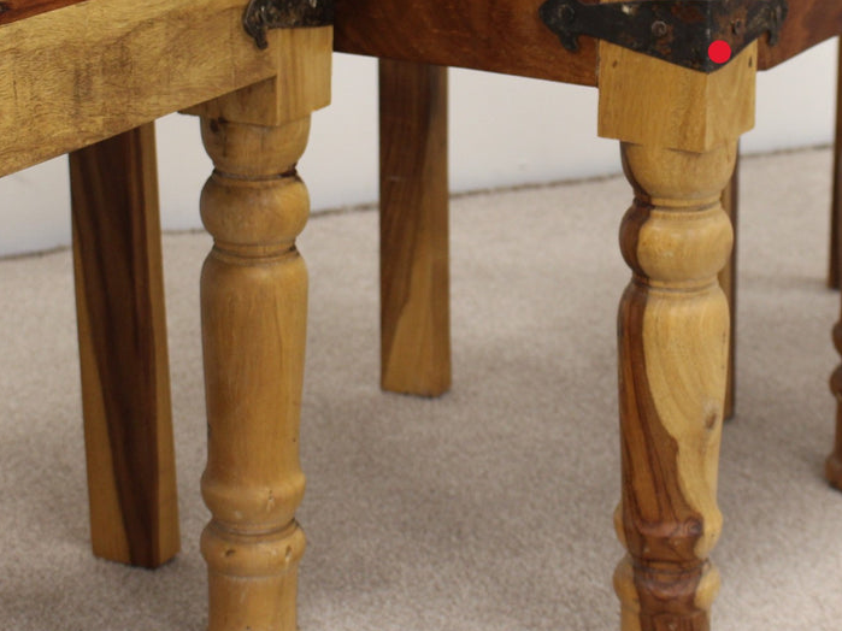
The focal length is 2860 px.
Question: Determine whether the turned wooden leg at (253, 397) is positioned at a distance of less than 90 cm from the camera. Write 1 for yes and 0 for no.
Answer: 0

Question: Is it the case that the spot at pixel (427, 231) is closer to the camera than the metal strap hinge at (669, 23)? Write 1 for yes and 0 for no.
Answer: 0

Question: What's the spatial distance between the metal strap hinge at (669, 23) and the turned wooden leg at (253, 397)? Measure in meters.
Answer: 0.380 m

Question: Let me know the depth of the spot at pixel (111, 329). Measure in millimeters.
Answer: Roughly 1926 mm.

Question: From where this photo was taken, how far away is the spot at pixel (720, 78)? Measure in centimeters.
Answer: Around 166.4 cm.

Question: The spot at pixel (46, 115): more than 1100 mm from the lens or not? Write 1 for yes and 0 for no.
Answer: 1

